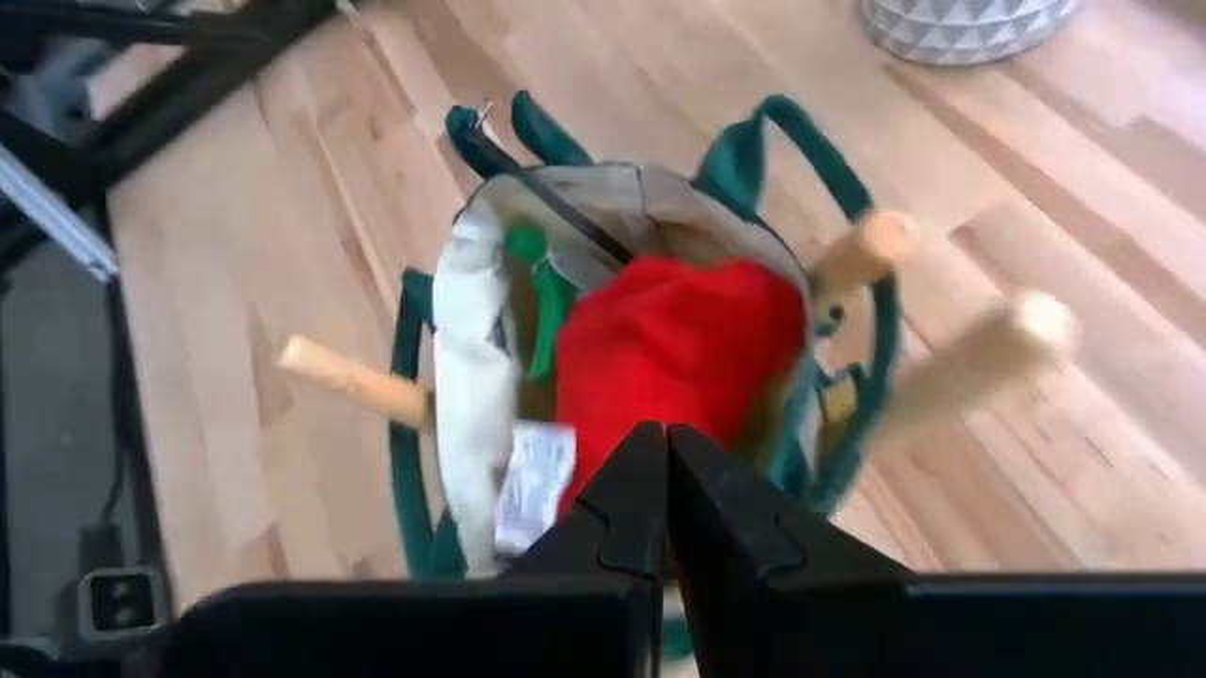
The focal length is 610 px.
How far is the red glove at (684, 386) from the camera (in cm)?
21.2
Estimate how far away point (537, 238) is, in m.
0.262
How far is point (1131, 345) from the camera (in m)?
0.284
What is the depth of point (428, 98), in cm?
49.5
